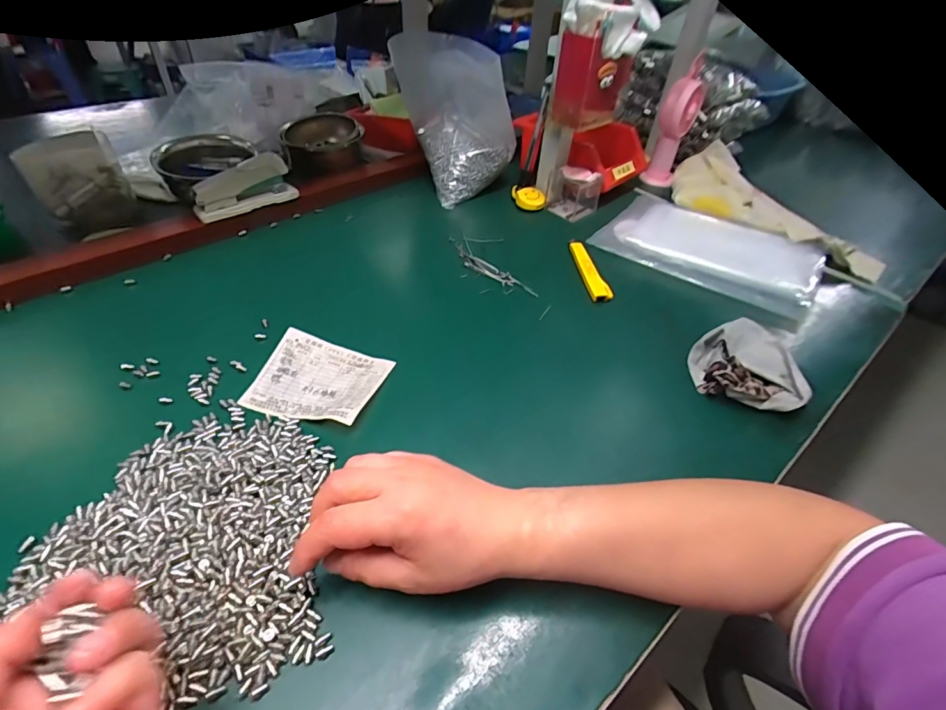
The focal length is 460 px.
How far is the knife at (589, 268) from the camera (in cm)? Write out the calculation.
Edges: (572, 241), (606, 301)
Real span across the view ≈ 8.5 cm
Apparent span = sqrt((606 - 572)^2 + (301 - 241)^2) = 69 px
Depth = focal length * real span / apparent span = 460 * 8.5 / 69 = 56.7 cm
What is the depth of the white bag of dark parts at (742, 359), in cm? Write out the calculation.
Edges: (687, 358), (812, 392)
Real span across the view ≈ 12.5 cm
Apparent span = sqrt((812 - 687)^2 + (392 - 358)^2) = 130 px
Depth = focal length * real span / apparent span = 460 * 12.5 / 130 = 44.2 cm
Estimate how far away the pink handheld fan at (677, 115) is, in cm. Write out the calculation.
Edges: (701, 52), (648, 191)
Real span across the view ≈ 24.0 cm
Apparent span = sqrt((701 - 648)^2 + (191 - 52)^2) = 149 px
Depth = focal length * real span / apparent span = 460 * 24.0 / 149 = 74.1 cm
